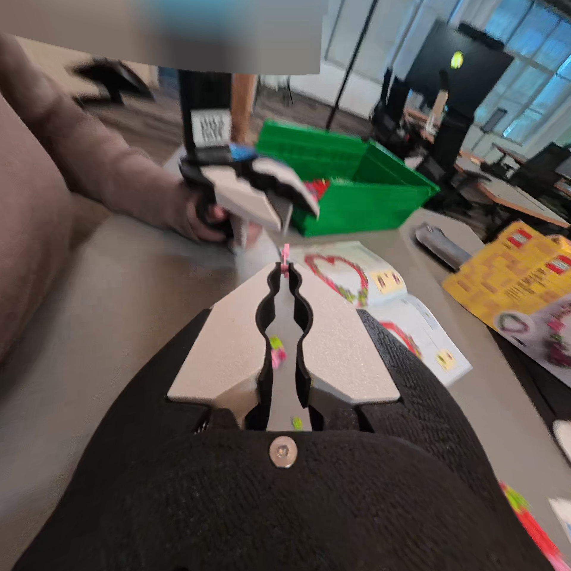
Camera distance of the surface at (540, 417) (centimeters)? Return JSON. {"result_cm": 29.3}
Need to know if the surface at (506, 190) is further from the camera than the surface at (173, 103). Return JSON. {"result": false}
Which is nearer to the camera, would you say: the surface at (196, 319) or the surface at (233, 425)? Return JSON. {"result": "surface at (233, 425)"}
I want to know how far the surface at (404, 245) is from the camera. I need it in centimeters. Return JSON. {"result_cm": 48.1}
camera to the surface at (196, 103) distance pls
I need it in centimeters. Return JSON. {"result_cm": 21.6}
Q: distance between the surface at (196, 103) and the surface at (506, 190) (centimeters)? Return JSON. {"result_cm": 275.3}
